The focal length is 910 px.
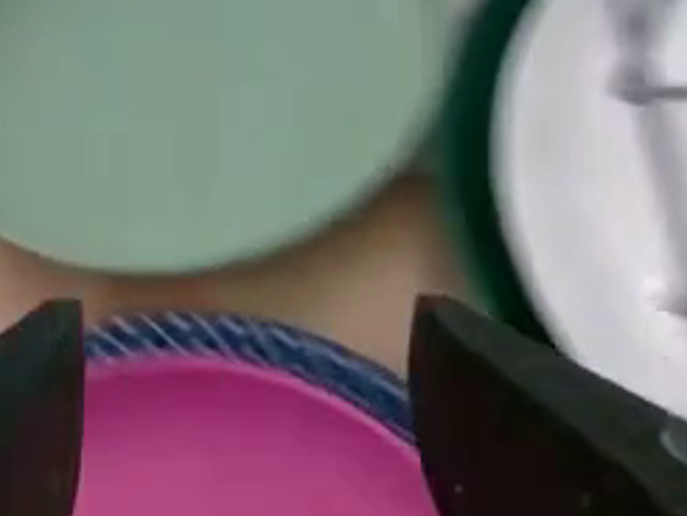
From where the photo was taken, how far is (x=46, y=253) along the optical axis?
281mm

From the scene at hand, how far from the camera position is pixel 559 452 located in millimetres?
78

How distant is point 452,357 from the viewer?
0.316 feet

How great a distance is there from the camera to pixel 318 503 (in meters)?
0.265

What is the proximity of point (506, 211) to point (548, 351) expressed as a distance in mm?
197

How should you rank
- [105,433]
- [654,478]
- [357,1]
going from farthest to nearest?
[357,1] > [105,433] > [654,478]

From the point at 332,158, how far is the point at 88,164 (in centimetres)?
8.7

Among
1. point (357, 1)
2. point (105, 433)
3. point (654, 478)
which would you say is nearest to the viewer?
point (654, 478)

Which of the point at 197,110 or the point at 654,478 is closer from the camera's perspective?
the point at 654,478

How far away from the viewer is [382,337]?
301mm

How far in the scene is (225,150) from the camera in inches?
12.54

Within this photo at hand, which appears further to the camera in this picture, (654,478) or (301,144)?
(301,144)

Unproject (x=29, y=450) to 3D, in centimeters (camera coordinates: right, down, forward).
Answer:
(-2.5, 1.5, 7.0)

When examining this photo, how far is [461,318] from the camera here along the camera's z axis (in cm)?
10.0

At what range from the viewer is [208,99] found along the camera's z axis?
0.327 m

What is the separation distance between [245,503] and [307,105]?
0.447 feet

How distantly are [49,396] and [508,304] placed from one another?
0.211 m

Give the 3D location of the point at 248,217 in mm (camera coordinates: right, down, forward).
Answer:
(-31, -13, 295)

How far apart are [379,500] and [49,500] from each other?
0.630 feet

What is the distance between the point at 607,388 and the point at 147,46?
0.931 ft

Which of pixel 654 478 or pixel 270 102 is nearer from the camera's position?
pixel 654 478

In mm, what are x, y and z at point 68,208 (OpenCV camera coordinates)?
(-94, -17, 303)

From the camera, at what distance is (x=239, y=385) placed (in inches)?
10.48
